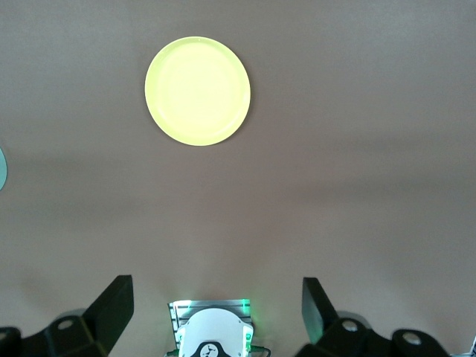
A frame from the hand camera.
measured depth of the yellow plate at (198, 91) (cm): 51.6
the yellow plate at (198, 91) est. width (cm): 18.9
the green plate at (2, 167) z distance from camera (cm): 56.6
